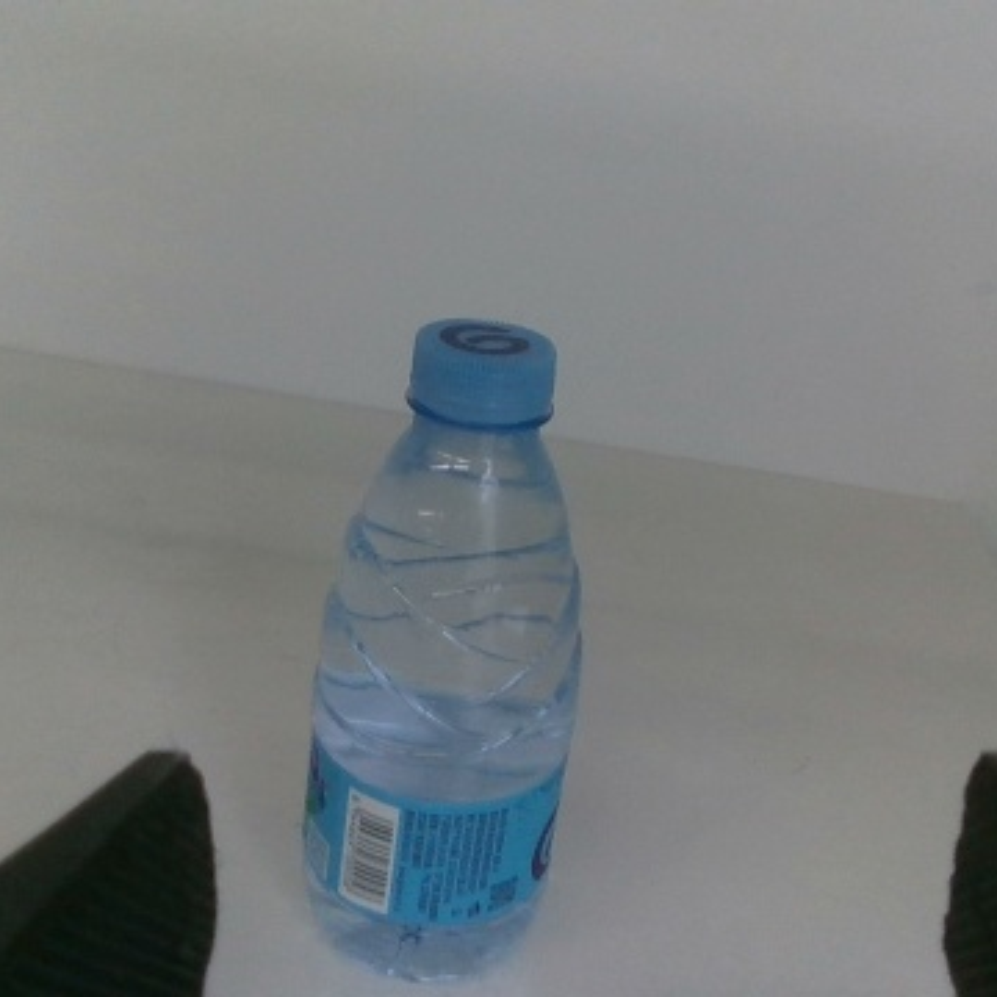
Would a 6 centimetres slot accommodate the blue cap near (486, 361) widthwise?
Yes
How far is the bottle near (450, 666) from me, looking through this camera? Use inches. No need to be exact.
Its depth is about 11 inches.
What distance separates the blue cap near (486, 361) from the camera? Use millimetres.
Around 267 millimetres.
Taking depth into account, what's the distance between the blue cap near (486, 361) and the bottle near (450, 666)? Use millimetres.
67 millimetres or so.
